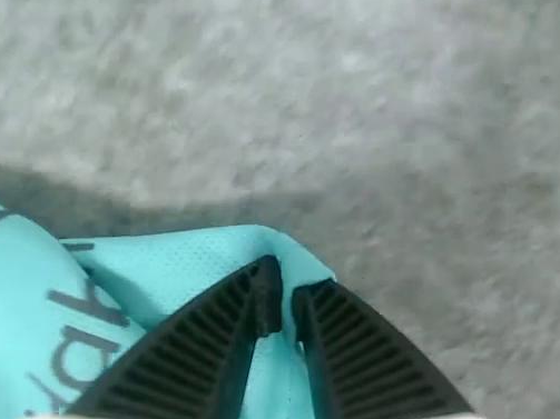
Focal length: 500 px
Ranking the point at [371, 370] and the point at [51, 190] by depth, the farther comes out as the point at [51, 190].
Ranking the point at [408, 386] and the point at [364, 200] by depth, the farther comes out as the point at [364, 200].
Ranking the point at [499, 259] and the point at [166, 338] by depth, the farther comes out as the point at [499, 259].
Seen from the camera, the point at [113, 390] lies at a depth of 0.086 metres.
The distance from the point at [371, 370] to the point at [499, 259] is 0.071 metres.
The point at [166, 338] and the point at [364, 200] sit about 0.067 metres from each other.
